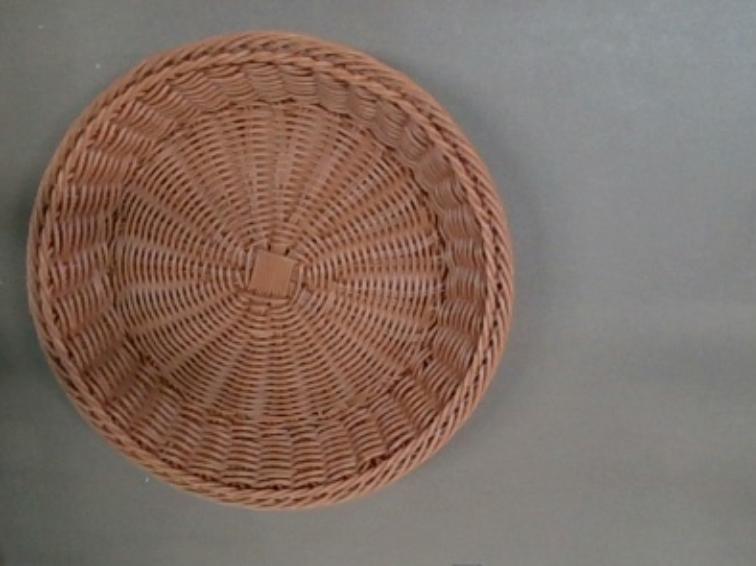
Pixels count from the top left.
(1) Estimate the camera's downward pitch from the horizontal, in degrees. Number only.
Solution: 76
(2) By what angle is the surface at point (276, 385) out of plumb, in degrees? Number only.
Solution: 85
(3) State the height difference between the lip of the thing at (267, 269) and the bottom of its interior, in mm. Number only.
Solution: 44
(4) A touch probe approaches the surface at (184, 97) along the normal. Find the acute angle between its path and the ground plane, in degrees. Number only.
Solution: 37
